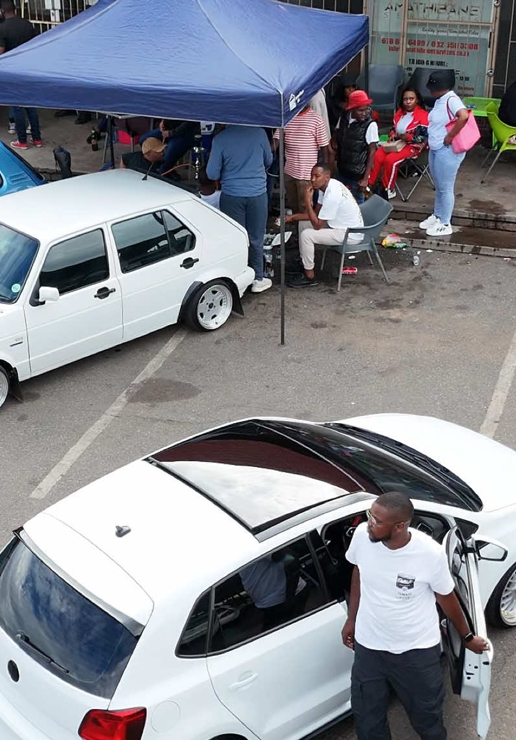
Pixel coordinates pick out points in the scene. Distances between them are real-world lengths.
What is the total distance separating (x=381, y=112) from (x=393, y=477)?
32.5 feet

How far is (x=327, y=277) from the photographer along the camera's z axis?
11.5 meters

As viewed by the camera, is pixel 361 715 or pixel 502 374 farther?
pixel 502 374

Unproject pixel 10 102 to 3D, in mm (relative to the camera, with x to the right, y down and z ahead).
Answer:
(-2323, -2505, 10155)

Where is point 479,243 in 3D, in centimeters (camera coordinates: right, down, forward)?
(243, -138, 1192)

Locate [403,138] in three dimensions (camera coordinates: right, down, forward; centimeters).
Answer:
(170, -269, 1267)

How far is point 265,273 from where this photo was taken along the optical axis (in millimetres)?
11357

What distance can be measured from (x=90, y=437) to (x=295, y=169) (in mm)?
4502

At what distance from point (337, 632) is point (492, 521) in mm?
1196

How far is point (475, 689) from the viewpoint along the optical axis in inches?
200

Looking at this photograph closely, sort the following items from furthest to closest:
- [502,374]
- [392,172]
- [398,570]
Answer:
[392,172], [502,374], [398,570]

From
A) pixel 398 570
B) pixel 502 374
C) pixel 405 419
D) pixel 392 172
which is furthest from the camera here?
pixel 392 172

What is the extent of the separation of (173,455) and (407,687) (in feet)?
5.74

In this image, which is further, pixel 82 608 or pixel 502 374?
pixel 502 374

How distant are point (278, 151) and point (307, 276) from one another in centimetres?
139

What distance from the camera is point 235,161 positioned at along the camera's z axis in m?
10.6

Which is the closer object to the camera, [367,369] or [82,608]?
[82,608]

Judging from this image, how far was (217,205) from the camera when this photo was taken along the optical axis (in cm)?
1087

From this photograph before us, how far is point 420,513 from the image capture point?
5496mm

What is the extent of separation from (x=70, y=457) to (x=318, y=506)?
3.40 m

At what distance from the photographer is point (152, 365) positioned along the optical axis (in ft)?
31.7

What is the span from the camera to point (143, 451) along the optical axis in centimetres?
828

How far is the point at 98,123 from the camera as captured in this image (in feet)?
48.1
